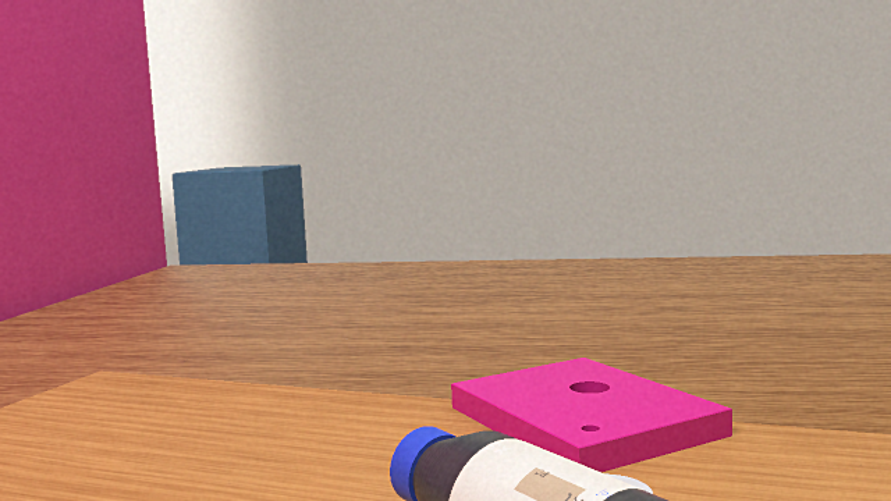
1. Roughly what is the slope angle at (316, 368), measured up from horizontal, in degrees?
Around 0°.
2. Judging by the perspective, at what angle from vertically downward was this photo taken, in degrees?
Around 82°.
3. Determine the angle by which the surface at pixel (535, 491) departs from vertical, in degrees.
Around 57°.
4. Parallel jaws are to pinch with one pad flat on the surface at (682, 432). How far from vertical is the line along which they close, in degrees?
Around 90°.
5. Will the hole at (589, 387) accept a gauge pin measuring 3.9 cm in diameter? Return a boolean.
False
